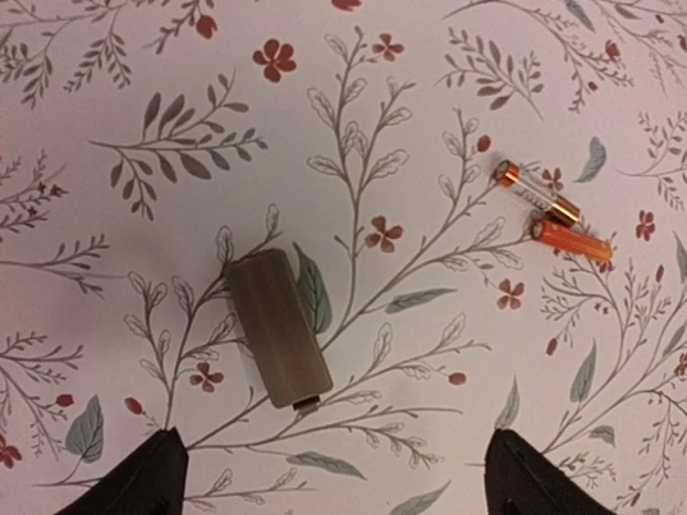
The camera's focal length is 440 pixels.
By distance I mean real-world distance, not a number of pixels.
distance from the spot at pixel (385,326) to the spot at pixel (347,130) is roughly 0.08 m
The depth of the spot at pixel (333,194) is 0.16 m.
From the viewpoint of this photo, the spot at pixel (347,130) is 0.16 m away.
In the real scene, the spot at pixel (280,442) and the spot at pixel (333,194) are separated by 0.10 m, point to point.
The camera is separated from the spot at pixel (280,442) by 0.16 m.
